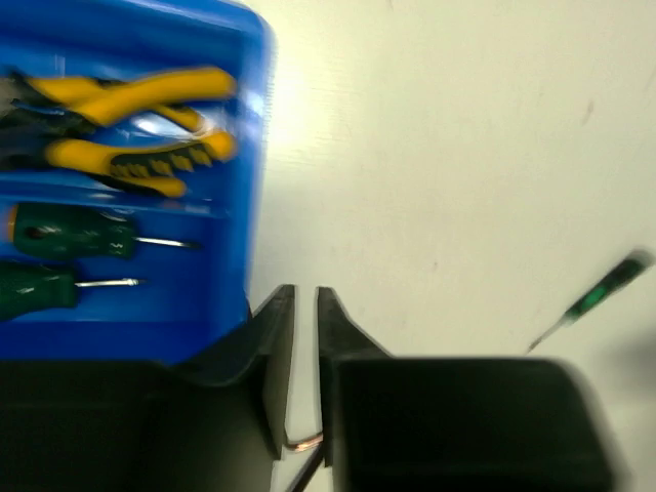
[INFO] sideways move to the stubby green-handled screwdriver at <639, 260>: right by 31.7 cm
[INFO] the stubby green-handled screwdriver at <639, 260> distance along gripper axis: 16.0 cm
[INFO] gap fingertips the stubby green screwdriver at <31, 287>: 15.7 cm
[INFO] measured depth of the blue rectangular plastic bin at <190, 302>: 26.2 cm
